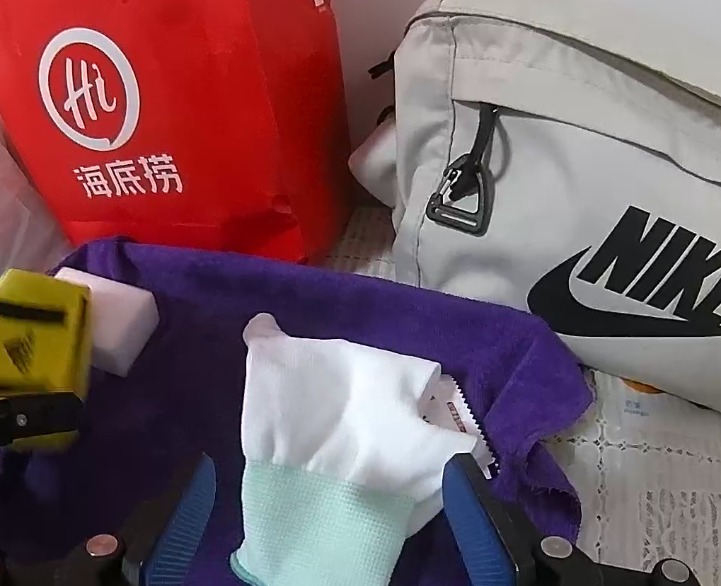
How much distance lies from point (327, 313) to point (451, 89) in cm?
14.0

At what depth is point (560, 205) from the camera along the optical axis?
0.597ft

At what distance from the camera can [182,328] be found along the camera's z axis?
0.263 m

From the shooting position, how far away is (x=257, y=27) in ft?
0.570

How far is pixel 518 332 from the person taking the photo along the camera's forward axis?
0.668ft

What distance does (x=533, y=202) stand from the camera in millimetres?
189

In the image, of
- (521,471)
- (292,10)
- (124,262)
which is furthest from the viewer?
(124,262)

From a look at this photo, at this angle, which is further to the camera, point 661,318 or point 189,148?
point 189,148

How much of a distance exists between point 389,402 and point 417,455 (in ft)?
0.083

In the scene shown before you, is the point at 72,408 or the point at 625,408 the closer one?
the point at 72,408

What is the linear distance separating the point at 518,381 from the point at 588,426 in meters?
0.057

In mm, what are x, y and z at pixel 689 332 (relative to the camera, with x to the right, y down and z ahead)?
(164, 13, 171)

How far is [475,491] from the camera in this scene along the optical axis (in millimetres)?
91

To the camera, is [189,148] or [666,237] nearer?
[666,237]

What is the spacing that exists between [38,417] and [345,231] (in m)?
0.240

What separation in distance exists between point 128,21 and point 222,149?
91 millimetres

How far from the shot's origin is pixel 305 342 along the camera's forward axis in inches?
7.94

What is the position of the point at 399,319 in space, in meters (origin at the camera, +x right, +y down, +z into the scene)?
(0.021, 0.014, 0.229)

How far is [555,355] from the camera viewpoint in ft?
0.629

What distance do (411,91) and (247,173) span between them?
99mm

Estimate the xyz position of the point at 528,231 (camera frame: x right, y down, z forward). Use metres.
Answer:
(0.079, -0.030, 0.193)

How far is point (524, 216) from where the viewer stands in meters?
0.192

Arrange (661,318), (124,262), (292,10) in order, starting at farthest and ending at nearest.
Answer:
(124,262)
(292,10)
(661,318)
